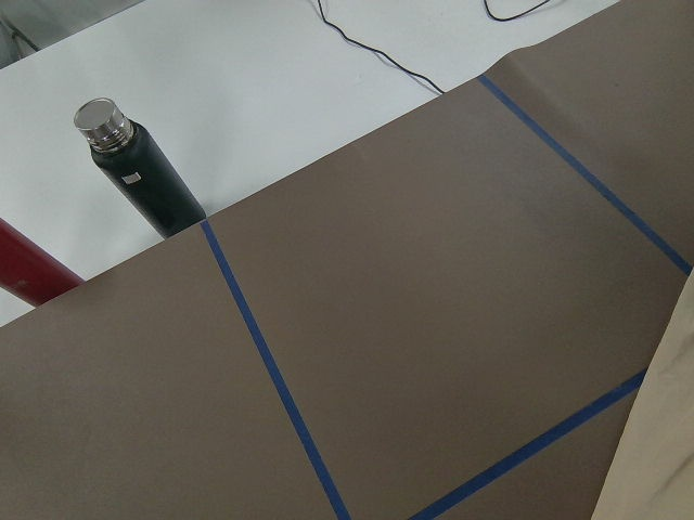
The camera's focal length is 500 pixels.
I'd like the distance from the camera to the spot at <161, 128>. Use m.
approximately 0.856 m
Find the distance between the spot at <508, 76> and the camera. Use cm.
approximately 64.8 cm
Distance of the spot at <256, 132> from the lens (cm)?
approximately 81.6 cm
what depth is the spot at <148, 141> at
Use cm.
approximately 58.0 cm
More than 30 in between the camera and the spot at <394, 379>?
no
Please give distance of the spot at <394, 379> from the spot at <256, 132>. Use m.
approximately 0.501 m
